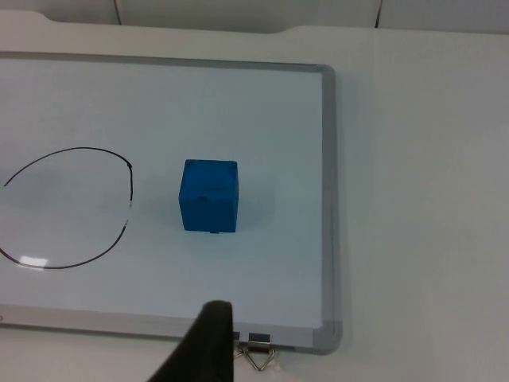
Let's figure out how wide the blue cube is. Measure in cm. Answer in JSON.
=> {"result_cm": 5.3}
